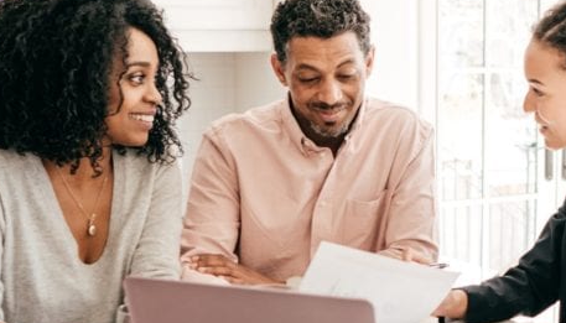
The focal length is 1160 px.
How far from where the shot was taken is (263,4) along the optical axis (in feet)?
11.1

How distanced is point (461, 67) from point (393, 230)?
124cm

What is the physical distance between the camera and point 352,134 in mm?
2593

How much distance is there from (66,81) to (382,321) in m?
0.80

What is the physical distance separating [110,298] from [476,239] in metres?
2.04

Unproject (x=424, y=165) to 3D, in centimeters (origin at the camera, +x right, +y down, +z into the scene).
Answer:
(32, 1, 259)

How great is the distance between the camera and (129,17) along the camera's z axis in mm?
2167

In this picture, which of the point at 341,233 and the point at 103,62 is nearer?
the point at 103,62

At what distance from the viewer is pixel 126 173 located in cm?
207

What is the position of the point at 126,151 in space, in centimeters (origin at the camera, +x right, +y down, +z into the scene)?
(-28, -2, 210)

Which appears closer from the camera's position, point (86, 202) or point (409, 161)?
point (86, 202)

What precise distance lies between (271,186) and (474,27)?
1339mm

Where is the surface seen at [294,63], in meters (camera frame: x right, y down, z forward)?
(0.02, -0.21, 2.50)

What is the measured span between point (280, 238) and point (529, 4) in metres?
1.60

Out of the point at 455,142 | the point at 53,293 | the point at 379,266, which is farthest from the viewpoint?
the point at 455,142

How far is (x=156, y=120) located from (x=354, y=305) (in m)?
1.07

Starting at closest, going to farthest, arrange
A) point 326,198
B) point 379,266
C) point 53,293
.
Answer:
point 379,266 < point 53,293 < point 326,198

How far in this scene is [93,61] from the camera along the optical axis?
6.82ft

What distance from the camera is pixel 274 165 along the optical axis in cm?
262

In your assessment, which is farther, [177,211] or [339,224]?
[339,224]

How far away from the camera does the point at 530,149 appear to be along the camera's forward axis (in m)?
3.87

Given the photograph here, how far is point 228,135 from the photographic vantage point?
2624 millimetres

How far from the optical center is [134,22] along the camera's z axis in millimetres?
2174
